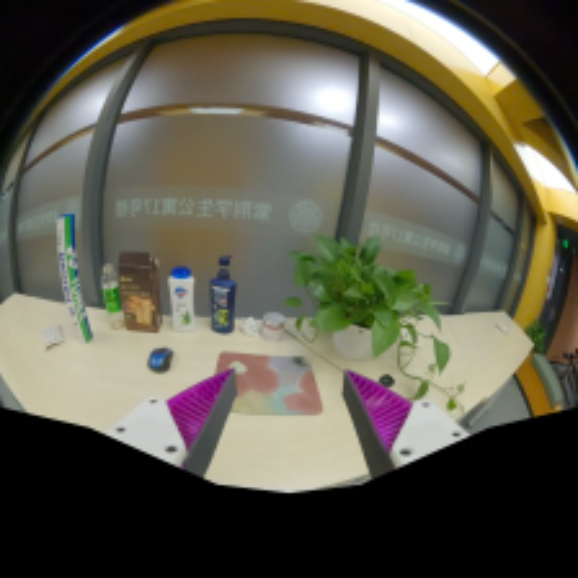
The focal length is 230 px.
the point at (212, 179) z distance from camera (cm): 66.7
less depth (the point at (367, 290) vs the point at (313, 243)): point at (367, 290)
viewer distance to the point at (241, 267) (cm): 81.9
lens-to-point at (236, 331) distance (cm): 70.8
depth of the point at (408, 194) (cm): 83.4
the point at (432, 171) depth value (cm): 80.6
